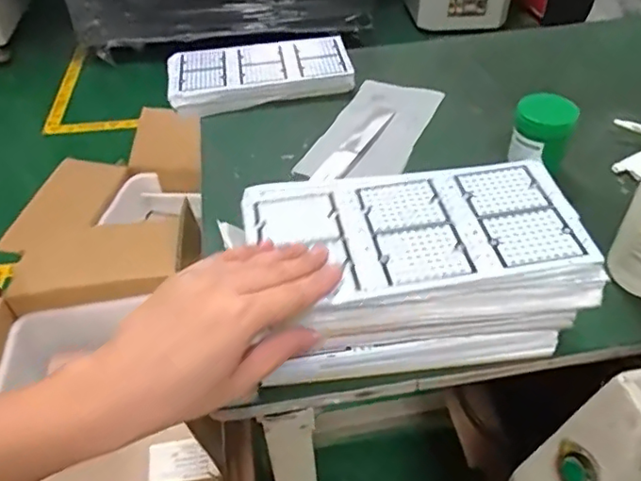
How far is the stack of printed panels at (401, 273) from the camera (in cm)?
46.0
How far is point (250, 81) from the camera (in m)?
0.776
